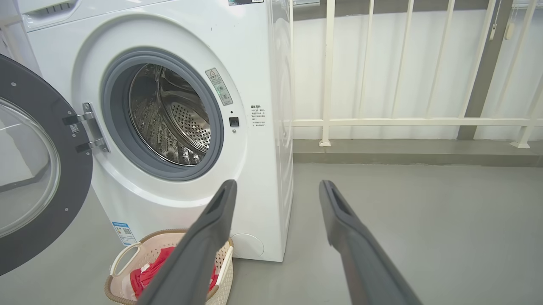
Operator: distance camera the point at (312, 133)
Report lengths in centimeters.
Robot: approx. 150 cm
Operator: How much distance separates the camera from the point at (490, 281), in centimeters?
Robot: approx. 58 cm
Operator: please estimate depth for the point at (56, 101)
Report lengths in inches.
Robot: approx. 19 in
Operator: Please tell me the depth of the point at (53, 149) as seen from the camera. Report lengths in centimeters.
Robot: approx. 48 cm
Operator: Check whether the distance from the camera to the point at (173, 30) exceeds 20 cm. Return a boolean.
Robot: true
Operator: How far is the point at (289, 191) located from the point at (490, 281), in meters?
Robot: approx. 0.67 m
